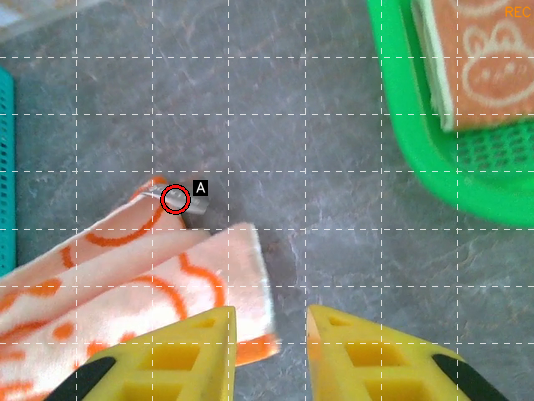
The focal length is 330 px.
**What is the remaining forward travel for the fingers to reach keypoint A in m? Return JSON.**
{"answer_m": 0.207}

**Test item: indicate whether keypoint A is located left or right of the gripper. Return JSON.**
{"answer": "left"}

